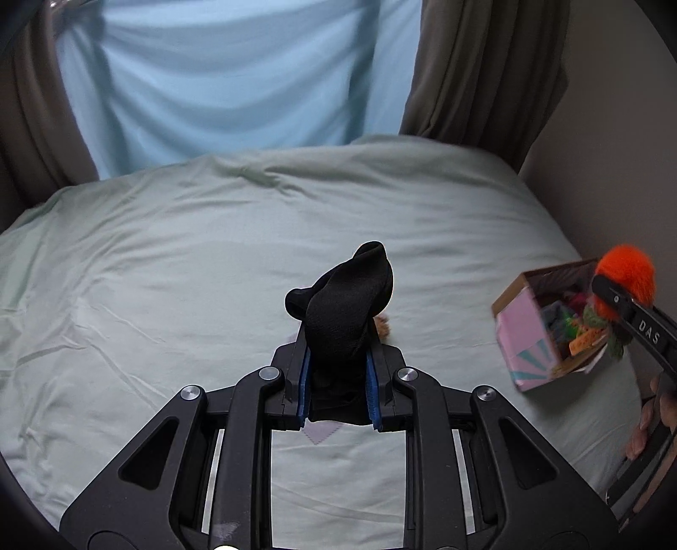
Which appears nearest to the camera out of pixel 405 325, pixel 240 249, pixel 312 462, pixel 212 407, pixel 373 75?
pixel 212 407

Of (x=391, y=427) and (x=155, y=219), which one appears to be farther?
(x=155, y=219)

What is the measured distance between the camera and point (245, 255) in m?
0.45

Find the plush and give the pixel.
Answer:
(626, 275)

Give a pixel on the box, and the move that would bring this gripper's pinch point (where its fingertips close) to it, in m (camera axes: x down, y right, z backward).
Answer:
(529, 330), offset (0.067, 0.301, -0.181)

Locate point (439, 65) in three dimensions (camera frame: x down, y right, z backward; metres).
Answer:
(-0.560, 0.290, -0.524)

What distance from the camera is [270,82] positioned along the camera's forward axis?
66.4 centimetres

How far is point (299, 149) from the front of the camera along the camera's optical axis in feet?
1.98

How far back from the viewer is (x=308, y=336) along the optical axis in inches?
3.50

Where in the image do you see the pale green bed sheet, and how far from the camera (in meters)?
[169, 275], 0.412 meters

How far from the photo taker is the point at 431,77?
22.18 inches

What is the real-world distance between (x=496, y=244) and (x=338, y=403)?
55.4 cm

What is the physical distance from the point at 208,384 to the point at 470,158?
2.806 feet

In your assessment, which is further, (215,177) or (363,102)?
(363,102)

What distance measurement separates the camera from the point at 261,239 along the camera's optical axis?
480 millimetres

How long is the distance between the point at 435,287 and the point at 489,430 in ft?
1.34

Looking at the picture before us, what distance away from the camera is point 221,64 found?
57.0 centimetres

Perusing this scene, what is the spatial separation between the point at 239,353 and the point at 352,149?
21.15 inches

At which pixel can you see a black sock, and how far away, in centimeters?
[343, 305], 9.2 centimeters

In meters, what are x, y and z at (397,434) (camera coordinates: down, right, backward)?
(0.225, 0.081, -0.284)

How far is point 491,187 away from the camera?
0.63 metres
